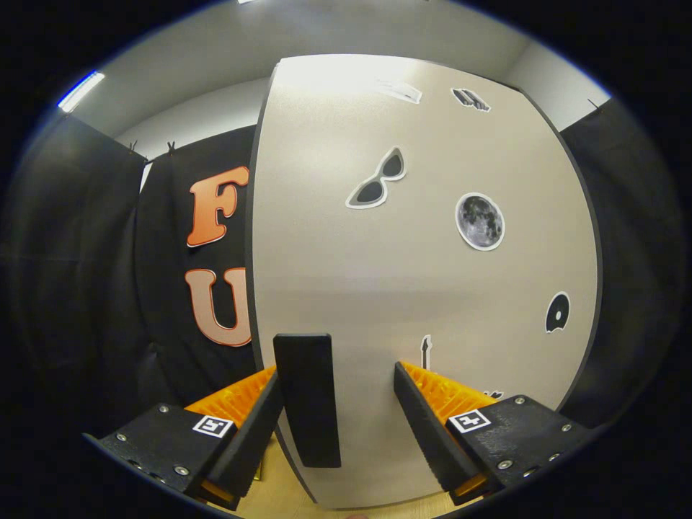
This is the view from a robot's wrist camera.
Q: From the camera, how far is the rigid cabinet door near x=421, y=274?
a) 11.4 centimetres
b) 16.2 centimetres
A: b
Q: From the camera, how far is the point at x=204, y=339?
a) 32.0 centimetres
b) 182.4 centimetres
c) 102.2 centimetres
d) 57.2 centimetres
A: d
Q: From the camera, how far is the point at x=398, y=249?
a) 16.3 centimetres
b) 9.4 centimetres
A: a
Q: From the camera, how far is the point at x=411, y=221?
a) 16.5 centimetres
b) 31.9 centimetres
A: a
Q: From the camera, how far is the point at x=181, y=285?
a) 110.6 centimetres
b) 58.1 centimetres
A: b
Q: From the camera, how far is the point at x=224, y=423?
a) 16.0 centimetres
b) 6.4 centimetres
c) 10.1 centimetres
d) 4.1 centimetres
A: b
